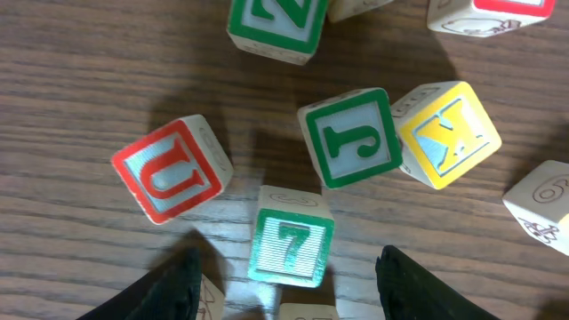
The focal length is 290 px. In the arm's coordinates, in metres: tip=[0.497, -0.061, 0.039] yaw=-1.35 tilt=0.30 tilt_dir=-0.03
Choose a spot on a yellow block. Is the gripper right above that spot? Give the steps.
Yellow block: at (448, 133)
Going straight down, the gripper lands at: (281, 242)
Gap right in the image: about 0.061 m
Gap up in the image: about 0.042 m
Image right, in the arm's axes = (cos(yaw), sin(yaw)) = (cos(-1.35), sin(-1.35)) = (0.219, -0.976)
Image up, in the arm's axes = (-sin(yaw), cos(yaw)) = (0.976, 0.219)
Move = gap right * image right + gap up * image up = 0.061 * (0.219, -0.976) + 0.042 * (0.976, 0.219) = (0.054, -0.050) m
New position = tip + move = (0.497, -0.061) + (0.054, -0.050) = (0.551, -0.111) m
Distance to move = sqrt(0.054^2 + (-0.050)^2) = 0.074 m
Lined up (within 0.02 m)? 0.074 >= 0.02, so no
